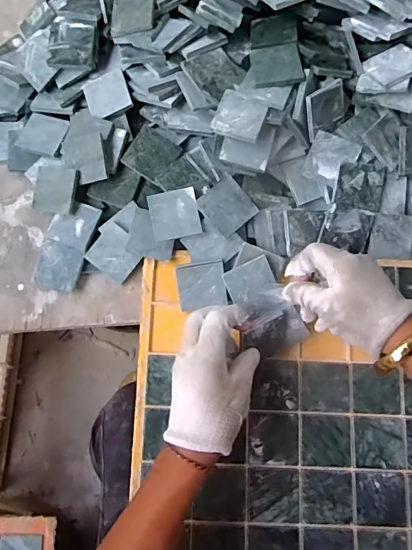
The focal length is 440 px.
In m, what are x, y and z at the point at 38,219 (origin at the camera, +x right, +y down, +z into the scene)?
(-0.189, -0.062, 0.490)

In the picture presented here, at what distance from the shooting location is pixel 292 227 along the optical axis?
464 millimetres

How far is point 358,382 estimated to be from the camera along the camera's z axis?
1.457 ft

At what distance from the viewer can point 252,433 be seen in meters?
0.43

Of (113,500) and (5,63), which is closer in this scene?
(113,500)

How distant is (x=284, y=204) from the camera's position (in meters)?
0.48

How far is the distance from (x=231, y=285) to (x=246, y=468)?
183 mm

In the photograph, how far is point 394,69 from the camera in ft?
1.46

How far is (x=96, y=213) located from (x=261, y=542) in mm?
372

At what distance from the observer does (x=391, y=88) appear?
0.44 m

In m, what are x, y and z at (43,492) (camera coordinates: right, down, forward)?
(-0.316, 0.421, 0.832)

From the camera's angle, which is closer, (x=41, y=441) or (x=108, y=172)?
(x=108, y=172)

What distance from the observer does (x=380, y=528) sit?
415mm

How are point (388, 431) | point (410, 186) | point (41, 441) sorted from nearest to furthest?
1. point (388, 431)
2. point (410, 186)
3. point (41, 441)

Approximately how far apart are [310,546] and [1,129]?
1.815 feet

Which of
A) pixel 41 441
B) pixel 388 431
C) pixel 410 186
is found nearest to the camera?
pixel 388 431

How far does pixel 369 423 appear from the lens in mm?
434

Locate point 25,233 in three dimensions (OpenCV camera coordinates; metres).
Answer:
(-0.203, -0.047, 0.489)

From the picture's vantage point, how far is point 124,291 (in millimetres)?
475

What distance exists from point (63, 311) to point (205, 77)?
11.50 inches

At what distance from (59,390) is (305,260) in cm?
68.8

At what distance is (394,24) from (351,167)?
15.0 cm
